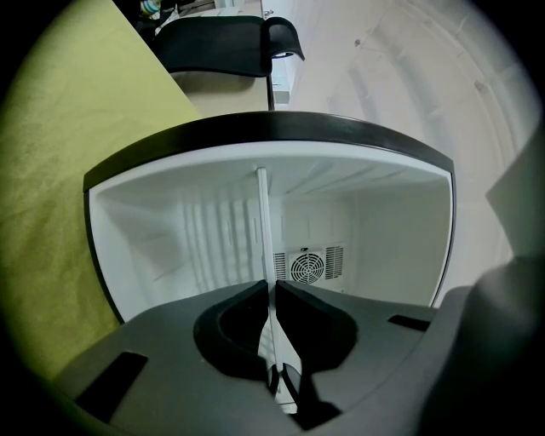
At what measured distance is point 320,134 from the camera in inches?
2.58

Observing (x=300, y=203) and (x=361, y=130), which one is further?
(x=300, y=203)

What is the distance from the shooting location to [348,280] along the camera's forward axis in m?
0.299

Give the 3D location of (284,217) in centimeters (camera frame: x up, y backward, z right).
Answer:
(-0.2, -27.9, 2.6)

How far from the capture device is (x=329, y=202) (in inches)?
11.13

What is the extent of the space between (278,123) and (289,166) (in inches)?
1.54

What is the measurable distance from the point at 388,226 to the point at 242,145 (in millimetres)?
274

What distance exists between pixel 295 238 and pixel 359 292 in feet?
0.735

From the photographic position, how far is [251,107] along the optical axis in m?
0.408

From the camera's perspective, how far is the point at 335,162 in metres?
0.093

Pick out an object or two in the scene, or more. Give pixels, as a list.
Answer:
- shelf (264,229)

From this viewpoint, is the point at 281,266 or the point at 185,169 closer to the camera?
the point at 185,169

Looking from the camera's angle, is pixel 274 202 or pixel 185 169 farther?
pixel 274 202

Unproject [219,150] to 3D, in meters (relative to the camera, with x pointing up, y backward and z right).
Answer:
(0.037, -0.064, -0.030)

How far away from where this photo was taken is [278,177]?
12.2cm

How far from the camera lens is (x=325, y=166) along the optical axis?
9.9 centimetres

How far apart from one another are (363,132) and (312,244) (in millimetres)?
254

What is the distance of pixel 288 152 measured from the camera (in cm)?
6.7
